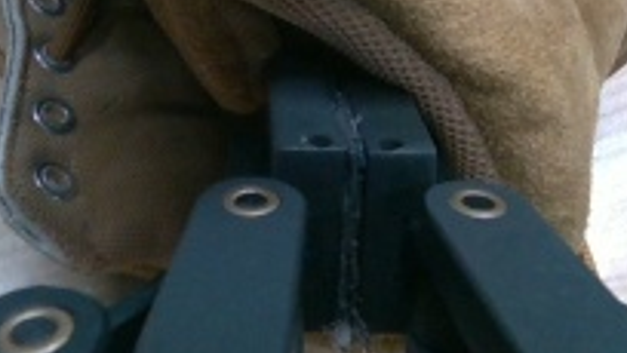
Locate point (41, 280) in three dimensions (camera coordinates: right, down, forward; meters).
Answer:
(-0.064, 0.024, 0.156)

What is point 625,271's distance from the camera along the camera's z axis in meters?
0.191

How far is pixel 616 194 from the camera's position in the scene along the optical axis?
0.671ft

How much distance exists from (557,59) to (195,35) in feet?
0.174

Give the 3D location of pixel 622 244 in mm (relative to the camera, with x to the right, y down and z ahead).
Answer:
(88, 19, 196)

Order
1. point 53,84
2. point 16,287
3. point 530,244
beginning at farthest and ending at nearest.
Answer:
1. point 16,287
2. point 53,84
3. point 530,244

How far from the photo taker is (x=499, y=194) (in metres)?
0.080

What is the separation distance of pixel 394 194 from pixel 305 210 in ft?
0.047

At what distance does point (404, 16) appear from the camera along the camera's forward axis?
87 millimetres

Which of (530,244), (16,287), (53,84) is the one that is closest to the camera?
(530,244)

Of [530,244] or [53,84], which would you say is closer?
[530,244]

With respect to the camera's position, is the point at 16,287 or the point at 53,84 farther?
the point at 16,287

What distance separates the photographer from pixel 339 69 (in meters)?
0.102

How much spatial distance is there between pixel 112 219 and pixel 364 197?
5.0 centimetres

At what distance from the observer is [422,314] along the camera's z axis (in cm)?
8.4

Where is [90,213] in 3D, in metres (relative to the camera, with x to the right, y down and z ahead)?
(-0.038, 0.006, 0.112)

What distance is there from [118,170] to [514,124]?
0.064m

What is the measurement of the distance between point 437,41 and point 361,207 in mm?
25

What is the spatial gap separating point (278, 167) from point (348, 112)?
0.051 feet

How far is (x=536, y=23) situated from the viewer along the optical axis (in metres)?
0.095

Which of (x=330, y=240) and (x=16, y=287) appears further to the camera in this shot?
(x=16, y=287)

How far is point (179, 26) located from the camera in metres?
0.097

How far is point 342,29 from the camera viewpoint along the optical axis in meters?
0.089
